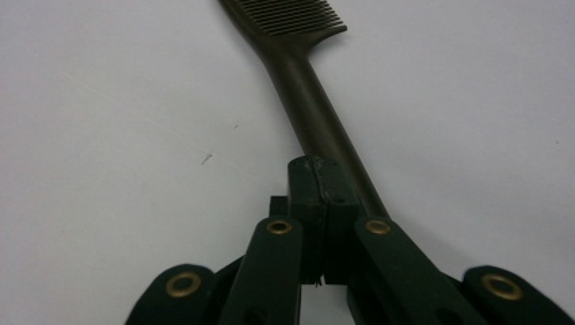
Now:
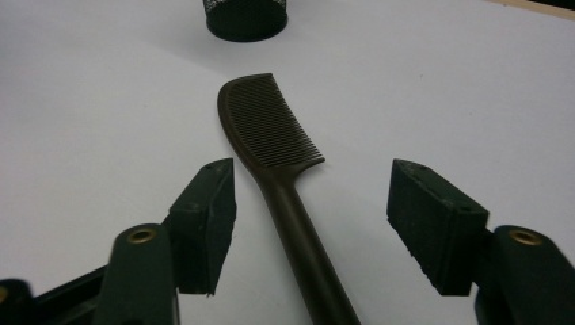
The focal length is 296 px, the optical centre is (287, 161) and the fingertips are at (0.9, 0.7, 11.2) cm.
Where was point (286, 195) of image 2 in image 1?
[298, 70]
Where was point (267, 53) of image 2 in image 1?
out of view
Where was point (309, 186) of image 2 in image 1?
[327, 61]
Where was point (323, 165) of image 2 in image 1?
[344, 36]
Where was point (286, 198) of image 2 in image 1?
[298, 73]
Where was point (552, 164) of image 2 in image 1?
out of view
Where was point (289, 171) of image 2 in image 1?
[301, 41]
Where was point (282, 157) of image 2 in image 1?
[291, 24]
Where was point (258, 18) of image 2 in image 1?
out of view
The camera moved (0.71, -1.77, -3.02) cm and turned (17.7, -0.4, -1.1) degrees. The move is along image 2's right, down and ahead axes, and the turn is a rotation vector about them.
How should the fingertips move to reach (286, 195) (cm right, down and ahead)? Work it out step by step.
In image 1: (298, 70)
Lens distortion: small
Corrected for the turn = (298, 70) rotated by (-17.7, 0.4, 1.1) degrees = (300, 164)
Disparity in y = 164 - 195 = -31 px
Pixels from centre = 164 - 161 = 3 px
Depth = (focal length · move down - pixels from centre · move ahead) / disparity = (296 · (-1.77) - 3 · (-3.02)) / (-31) = (-523.92 - (-9.06)) / (-31) = -514.86 / (-31) = 16.6 cm
Right of the camera = (x - centre x) · depth / focal length = (286 - 287) · 16.6 / 296 = -0.1 cm
Down from the camera = (y - centre y) · depth / focal length = (195 - 161) · 16.6 / 296 = 1.9 cm
From the fingertips = (right, down, depth) - fingertips = (-0.1, 1.9, 16.6) - (0.9, 0.7, 11.2) = (-1.0, 1.2, 5.4) cm
Is that point where the fingertips would close? no
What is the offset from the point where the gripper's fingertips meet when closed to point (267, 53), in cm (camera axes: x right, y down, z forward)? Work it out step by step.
In image 1: out of view, so can't triangulate
Depth ≈ 26.9 cm
Right of the camera = (x - centre x) · depth / focal length = (267 - 287) · 26.9 / 296 = -1.8 cm
Down from the camera = (y - centre y) · depth / focal length = (53 - 161) · 26.9 / 296 = -9.8 cm
From the fingertips = (right, down, depth) - fingertips = (-1.8, -9.8, 26.9) - (0.9, 0.7, 11.2) = (-2.7, -10.5, 15.7) cm
Is that point where the fingertips would close? no
